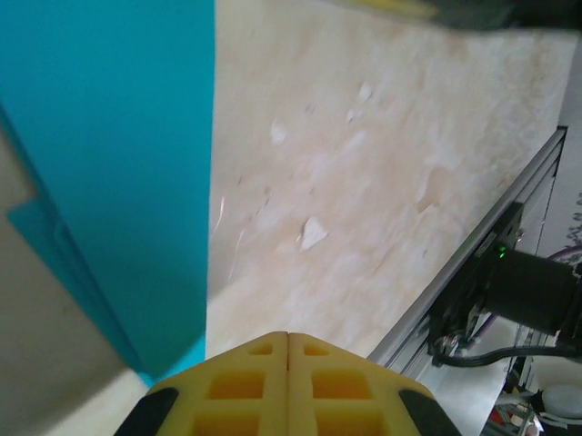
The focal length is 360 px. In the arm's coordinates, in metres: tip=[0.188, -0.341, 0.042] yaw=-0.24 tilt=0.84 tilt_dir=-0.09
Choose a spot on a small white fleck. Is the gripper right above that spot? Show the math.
Small white fleck: at (314, 233)
Spot straight below the gripper: (221, 310)
Error right in the image ≈ 0.043 m
Error up in the image ≈ 0.014 m
Image right, in the arm's axes = (cos(yaw), sin(yaw)) = (cos(-0.24), sin(-0.24)) = (0.971, -0.238)
Image up, in the arm's axes = (-sin(yaw), cos(yaw)) = (0.238, 0.971)
Move = error right × image right + error up × image up = 0.043 × (0.971, -0.238) + 0.014 × (0.238, 0.971) = (0.045, 0.003) m
Goal = tip + move = (0.188, -0.341) + (0.045, 0.003) = (0.233, -0.338) m
Distance to move = √(0.045² + 0.003²) = 0.045 m
Lined up (within 0.02 m)? 0.045 ≥ 0.02, so no
